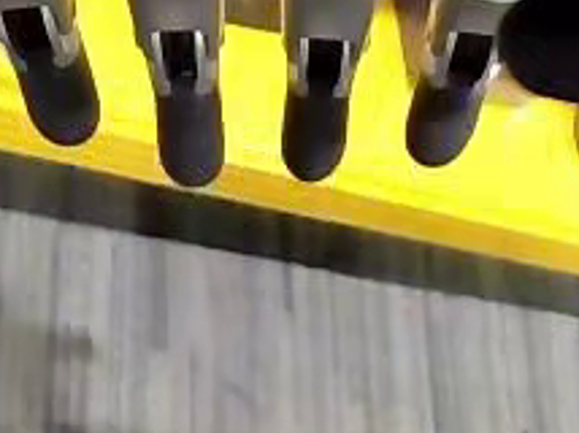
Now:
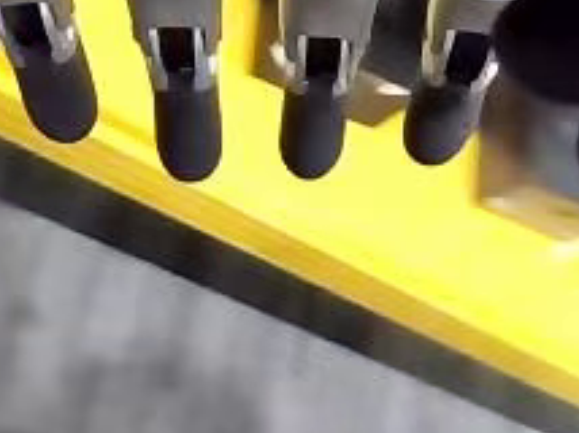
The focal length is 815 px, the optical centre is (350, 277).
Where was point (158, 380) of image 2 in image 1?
[149, 343]
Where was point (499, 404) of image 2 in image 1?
[504, 293]
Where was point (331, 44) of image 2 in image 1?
on the gripper
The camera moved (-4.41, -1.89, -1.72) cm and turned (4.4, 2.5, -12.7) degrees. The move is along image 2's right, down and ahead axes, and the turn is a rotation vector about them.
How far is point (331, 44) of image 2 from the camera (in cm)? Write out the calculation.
Same point in image 1: it moves with the camera, so can't triangulate
Depth ≈ 15.1 cm
